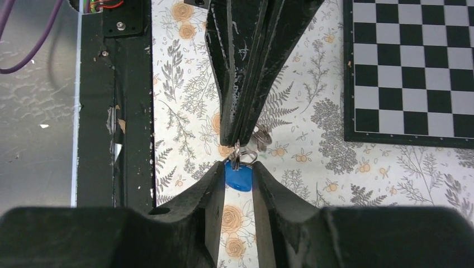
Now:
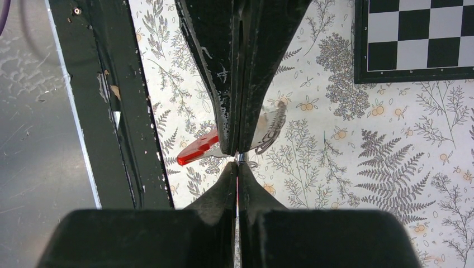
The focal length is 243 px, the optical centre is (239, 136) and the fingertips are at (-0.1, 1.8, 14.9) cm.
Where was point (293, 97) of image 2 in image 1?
[289, 148]
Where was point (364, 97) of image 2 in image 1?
[352, 155]
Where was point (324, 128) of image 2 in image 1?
[317, 179]
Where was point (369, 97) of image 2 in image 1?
[356, 155]
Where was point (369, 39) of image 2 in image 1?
[356, 105]
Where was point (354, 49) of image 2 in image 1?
[343, 112]
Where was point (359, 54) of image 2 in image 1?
[348, 116]
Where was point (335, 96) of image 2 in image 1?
[326, 151]
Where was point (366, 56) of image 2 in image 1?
[353, 118]
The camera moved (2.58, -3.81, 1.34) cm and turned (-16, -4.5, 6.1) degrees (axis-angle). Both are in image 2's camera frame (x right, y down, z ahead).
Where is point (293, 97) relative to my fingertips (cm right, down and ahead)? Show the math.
Same point in image 1: (289, 148)
Lens distortion: small
With the camera's turn undone = (289, 148) rotated by (16, 4.5, -6.1) degrees = (308, 72)
Disparity in y = 72 − 97 = -25 px
Pixels from centre = 72 − 136 = -64 px
Depth = (focal length × move down − pixels from centre × move ahead) / disparity = (243 × (-3.81) − (-64) × 1.34) / (-25) = (-925.83 − (-85.76)) / (-25) = -840.07 / (-25) = 33.6 cm
Right of the camera ≈ 7.6 cm
Down from the camera ≈ -5.5 cm
Offset = (right, down, depth) − fingertips = (7.6, -5.5, 33.6) − (-0.1, 1.8, 14.9) = (7.7, -7.3, 18.7) cm
Would the fingertips close on that exact spot? no
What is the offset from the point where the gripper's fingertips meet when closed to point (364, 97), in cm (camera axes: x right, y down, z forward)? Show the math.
Same point in image 1: (352, 155)
Lens distortion: small
With the camera's turn undone = (352, 155) rotated by (16, 4.5, -6.1) degrees = (377, 72)
Disparity in y = 72 − 97 = -25 px
Pixels from centre = 72 − 136 = -64 px
Depth = (focal length × move down − pixels from centre × move ahead) / disparity = (243 × (-3.81) − (-64) × 1.34) / (-25) = (-925.83 − (-85.76)) / (-25) = -840.07 / (-25) = 33.6 cm
Right of the camera ≈ 17.5 cm
Down from the camera ≈ -5.4 cm
Offset = (right, down, depth) − fingertips = (17.5, -5.4, 33.6) − (-0.1, 1.8, 14.9) = (17.6, -7.2, 18.7) cm
Would the fingertips close on that exact spot? no
